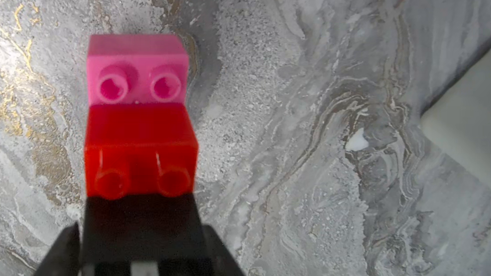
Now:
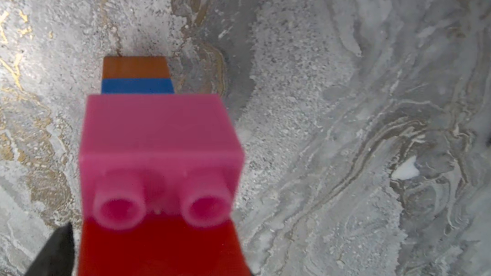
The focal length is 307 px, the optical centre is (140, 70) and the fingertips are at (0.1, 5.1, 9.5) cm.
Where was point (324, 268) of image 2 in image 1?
[299, 242]
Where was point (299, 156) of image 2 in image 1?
[264, 129]
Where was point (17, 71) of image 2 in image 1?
[28, 54]
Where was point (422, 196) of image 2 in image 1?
[375, 167]
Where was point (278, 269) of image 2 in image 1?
[257, 243]
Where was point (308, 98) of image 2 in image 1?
[267, 76]
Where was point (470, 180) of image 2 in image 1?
[413, 151]
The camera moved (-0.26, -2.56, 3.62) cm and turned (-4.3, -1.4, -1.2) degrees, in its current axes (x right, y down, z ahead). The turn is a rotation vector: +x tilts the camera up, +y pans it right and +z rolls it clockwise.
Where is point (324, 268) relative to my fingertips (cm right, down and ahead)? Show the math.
In image 1: (299, 242)
Lens distortion: small
Corrected for the turn = (299, 242) rotated by (4.3, 1.4, 1.2) degrees = (299, 218)
Disparity in y = 218 - 268 = -50 px
Pixels from centre = 218 - 70 = 148 px
Depth = (focal length × move down - pixels from centre × move ahead) / disparity = (307 × (-2.56) - 148 × 3.62) / (-50) = (-785.92 - 535.76) / (-50) = -1321.68 / (-50) = 26.4 cm
Right of the camera ≈ 15.9 cm
Down from the camera ≈ 15.9 cm
From the fingertips = (right, down, depth) - fingertips = (15.9, 15.9, 26.4) - (0.1, 5.1, 9.5) = (15.8, 10.8, 16.9) cm
Is that point where the fingertips would close? no
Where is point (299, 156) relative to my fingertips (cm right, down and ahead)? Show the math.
In image 1: (264, 129)
Lens distortion: small
Corrected for the turn = (264, 129) rotated by (4.3, 1.4, 1.2) degrees = (270, 109)
Disparity in y = 109 - 156 = -47 px
Pixels from centre = 109 - 70 = 39 px
Depth = (focal length × move down - pixels from centre × move ahead) / disparity = (307 × (-2.56) - 39 × 3.62) / (-47) = (-785.92 - 141.18) / (-47) = -927.1 / (-47) = 19.7 cm
Right of the camera ≈ 10.2 cm
Down from the camera ≈ 5.1 cm
From the fingertips = (right, down, depth) - fingertips = (10.2, 5.1, 19.7) - (0.1, 5.1, 9.5) = (10.1, 0.0, 10.2) cm
Is that point where the fingertips would close? no
